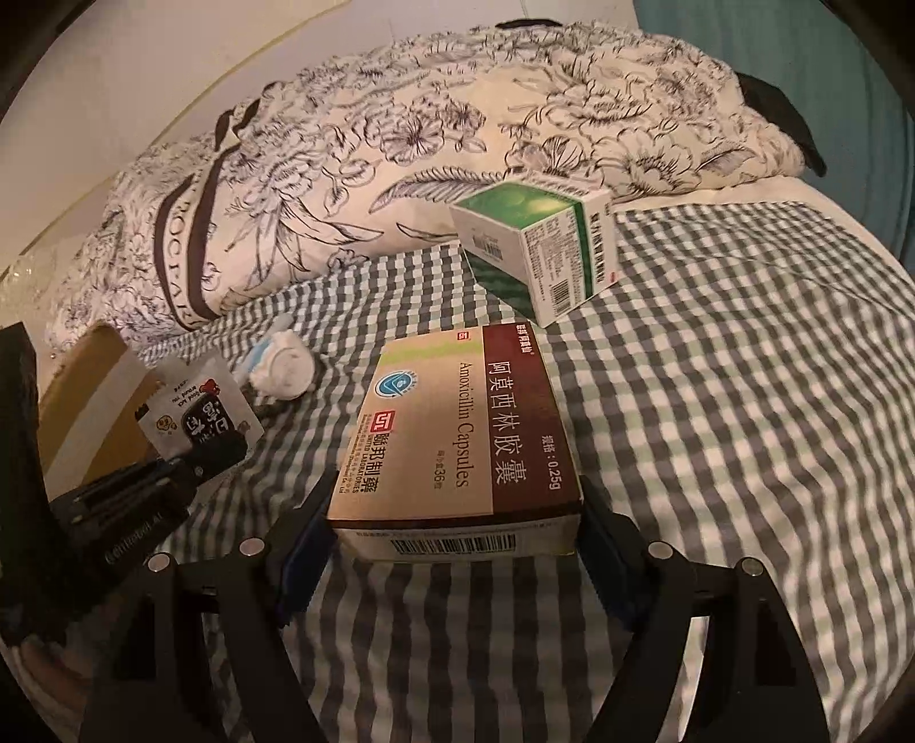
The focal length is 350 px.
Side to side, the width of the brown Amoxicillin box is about 0.068m.
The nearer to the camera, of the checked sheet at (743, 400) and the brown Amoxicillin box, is the brown Amoxicillin box.
